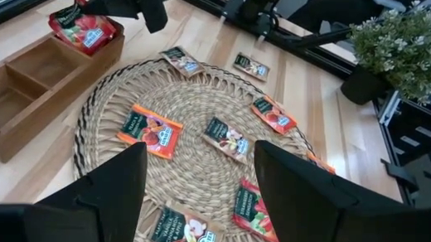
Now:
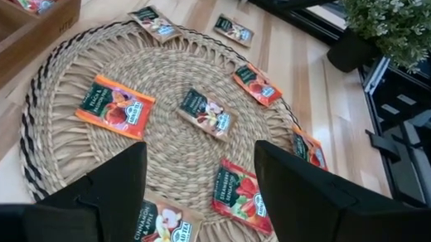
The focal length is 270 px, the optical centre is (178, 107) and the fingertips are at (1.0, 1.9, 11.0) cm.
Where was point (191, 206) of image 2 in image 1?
[214, 219]
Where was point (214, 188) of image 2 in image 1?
[235, 204]
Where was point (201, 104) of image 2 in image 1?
[223, 130]
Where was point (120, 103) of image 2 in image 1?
[153, 128]
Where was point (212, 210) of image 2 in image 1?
[233, 224]
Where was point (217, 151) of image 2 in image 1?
[237, 172]
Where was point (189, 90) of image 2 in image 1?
[212, 118]
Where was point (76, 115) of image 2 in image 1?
[118, 137]
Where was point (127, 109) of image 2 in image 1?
[159, 133]
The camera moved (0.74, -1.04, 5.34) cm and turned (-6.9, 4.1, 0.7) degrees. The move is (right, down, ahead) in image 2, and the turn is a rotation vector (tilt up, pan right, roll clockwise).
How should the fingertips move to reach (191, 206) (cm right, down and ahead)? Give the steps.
In image 1: (214, 219)
Lens distortion: small
With the camera's turn undone = (214, 219) rotated by (6.9, -4.1, -0.7) degrees = (195, 182)
Disparity in y = 182 - 206 = -24 px
Pixels from centre = 182 - 107 = 75 px
Depth = (focal length * move down - pixels from centre * move ahead) / disparity = (270 * (-1.04) - 75 * 5.34) / (-24) = (-280.8 - 400.5) / (-24) = -681.3 / (-24) = 28.4 cm
Right of the camera = (x - centre x) * depth / focal length = (191 - 178) * 28.4 / 270 = 1.4 cm
Down from the camera = (y - centre y) * depth / focal length = (206 - 107) * 28.4 / 270 = 10.4 cm
Offset = (right, down, depth) - fingertips = (1.4, 10.4, 28.4) - (1.0, 1.9, 11.0) = (0.4, 8.5, 17.4) cm
Would the fingertips close on that exact spot? no
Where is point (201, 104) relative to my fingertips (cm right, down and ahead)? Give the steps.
In image 1: (223, 130)
Lens distortion: small
With the camera's turn undone = (223, 130) rotated by (6.9, -4.1, -0.7) degrees = (203, 97)
Disparity in y = 97 - 104 = -7 px, too small to triangulate
Depth by eye ~ 35.2 cm
Right of the camera = (x - centre x) * depth / focal length = (201 - 178) * 35.2 / 270 = 3.0 cm
Down from the camera = (y - centre y) * depth / focal length = (104 - 107) * 35.2 / 270 = -0.4 cm
Offset = (right, down, depth) - fingertips = (3.0, -0.4, 35.2) - (1.0, 1.9, 11.0) = (2.0, -2.3, 24.2) cm
Would the fingertips close on that exact spot? no
